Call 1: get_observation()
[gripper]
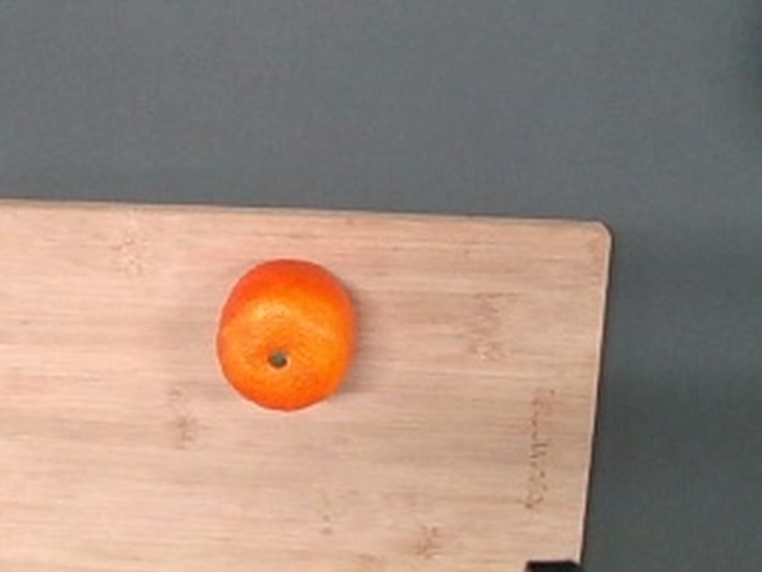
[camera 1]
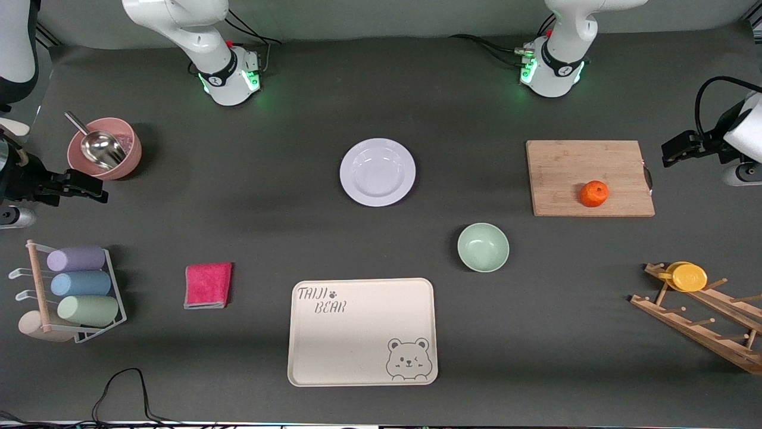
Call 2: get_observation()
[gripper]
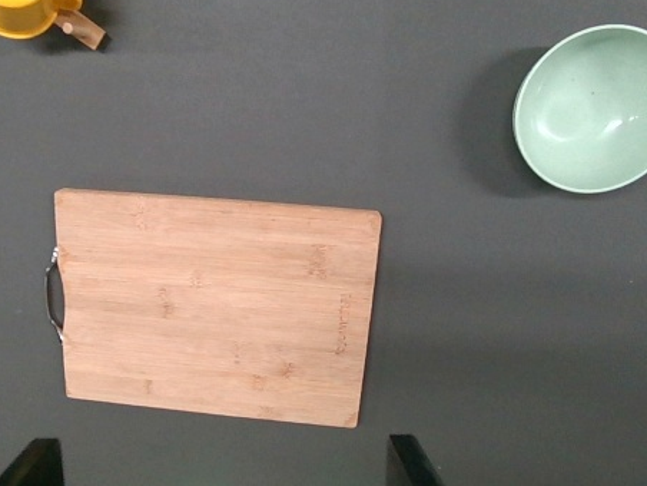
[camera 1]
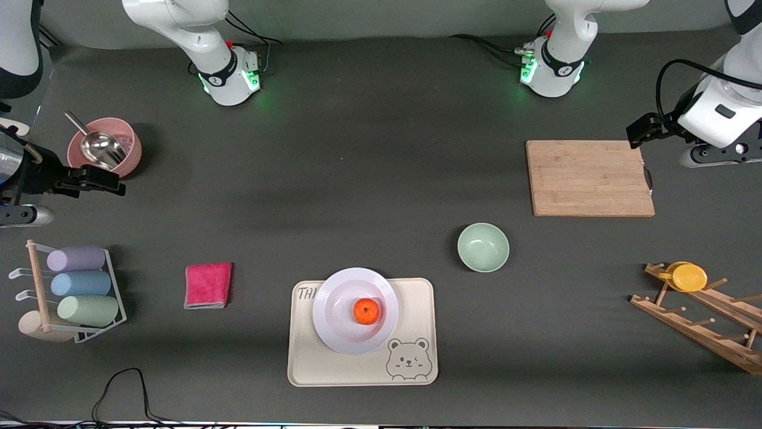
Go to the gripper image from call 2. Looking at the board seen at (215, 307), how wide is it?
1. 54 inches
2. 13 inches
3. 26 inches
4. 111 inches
2

